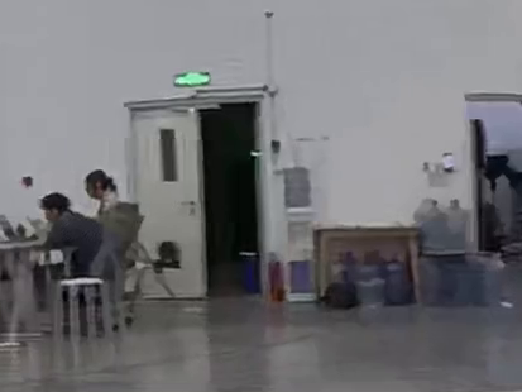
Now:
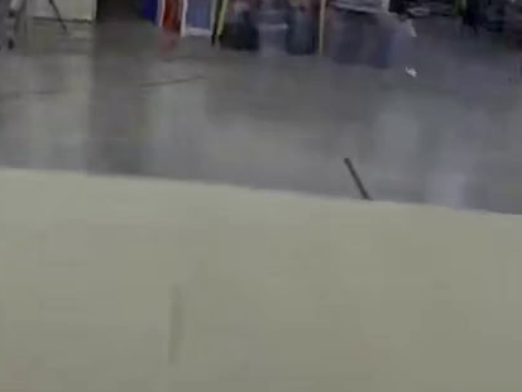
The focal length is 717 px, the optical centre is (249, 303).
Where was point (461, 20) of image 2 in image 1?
out of view
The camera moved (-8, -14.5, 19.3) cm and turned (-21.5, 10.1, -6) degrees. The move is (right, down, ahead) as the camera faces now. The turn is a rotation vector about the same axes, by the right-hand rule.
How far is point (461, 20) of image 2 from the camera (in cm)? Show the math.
Match in image 1: out of view, so can't triangulate
Depth: about 778.5 cm
